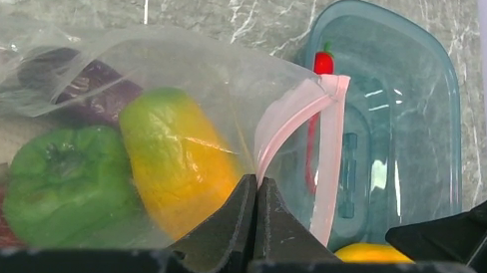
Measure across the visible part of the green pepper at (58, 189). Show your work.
Actual size: about 8.2 cm
Edge pixels: (3, 205), (129, 170)
Size in the image = sqrt((129 - 3)^2 + (205 - 170)^2) = 131 px
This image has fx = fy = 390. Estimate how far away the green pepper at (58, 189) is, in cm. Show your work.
Depth = focal length * actual size / size in the image = 390 * 8.2 / 131 = 24.4 cm
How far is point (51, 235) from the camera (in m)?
0.24
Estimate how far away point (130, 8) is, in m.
0.35
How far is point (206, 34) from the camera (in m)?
0.40
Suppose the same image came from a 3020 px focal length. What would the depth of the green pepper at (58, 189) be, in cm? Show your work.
Depth = focal length * actual size / size in the image = 3020 * 8.2 / 131 = 189.0 cm
